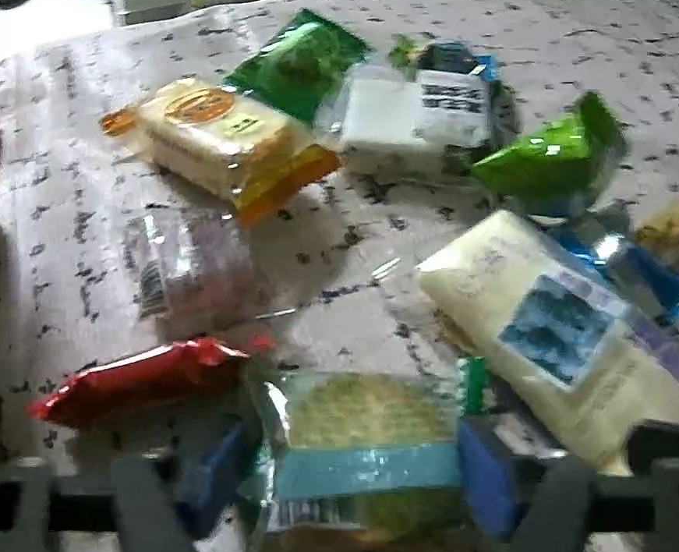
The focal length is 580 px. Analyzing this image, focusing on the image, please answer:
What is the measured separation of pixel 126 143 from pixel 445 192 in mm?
144

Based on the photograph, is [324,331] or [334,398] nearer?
[334,398]

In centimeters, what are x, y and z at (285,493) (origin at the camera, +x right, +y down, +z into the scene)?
(-1.3, 5.1, 13.0)

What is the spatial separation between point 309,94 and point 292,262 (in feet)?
0.311

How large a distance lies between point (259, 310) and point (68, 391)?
2.75 inches

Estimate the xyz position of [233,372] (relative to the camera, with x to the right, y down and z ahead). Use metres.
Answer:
(-0.031, 0.028, 0.168)

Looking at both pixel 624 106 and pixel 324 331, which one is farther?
pixel 624 106

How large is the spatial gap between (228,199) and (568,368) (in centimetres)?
12.8

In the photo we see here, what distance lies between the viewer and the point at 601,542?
142 mm

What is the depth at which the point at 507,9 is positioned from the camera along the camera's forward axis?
0.344 meters

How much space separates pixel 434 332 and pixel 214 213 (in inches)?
3.31

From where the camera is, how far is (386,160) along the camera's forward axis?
229 millimetres

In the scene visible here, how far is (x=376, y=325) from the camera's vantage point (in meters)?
0.192

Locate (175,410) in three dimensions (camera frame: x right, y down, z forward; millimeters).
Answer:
(-50, 40, 168)

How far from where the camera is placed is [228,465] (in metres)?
0.113

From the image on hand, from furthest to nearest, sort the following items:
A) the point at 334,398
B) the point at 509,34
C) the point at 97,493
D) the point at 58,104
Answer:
the point at 509,34 → the point at 58,104 → the point at 334,398 → the point at 97,493

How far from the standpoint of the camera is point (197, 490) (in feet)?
0.319

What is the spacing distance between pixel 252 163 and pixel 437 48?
0.398 ft

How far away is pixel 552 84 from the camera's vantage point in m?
0.288

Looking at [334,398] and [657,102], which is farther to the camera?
[657,102]

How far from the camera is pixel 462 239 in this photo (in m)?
0.181

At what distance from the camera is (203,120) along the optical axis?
8.48 inches

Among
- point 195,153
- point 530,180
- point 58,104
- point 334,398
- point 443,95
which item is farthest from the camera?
point 58,104
